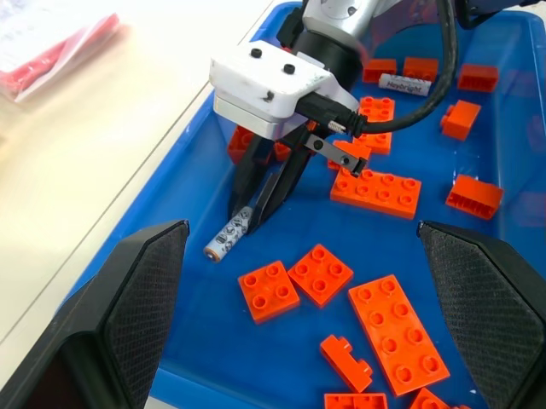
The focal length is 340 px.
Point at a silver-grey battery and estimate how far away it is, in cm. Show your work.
Position in the image: (235, 229)
Edges: (209, 257), (252, 212)
Span in the image = sqrt((252 - 209)^2 + (257 - 212)^2) = 62 px
Physical span: about 4.5 cm
Distance = focal length * physical span / span in the image = 340 * 4.5 / 62 = 24.7 cm
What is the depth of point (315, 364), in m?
0.188
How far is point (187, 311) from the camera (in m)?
0.214
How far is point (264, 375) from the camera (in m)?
0.188
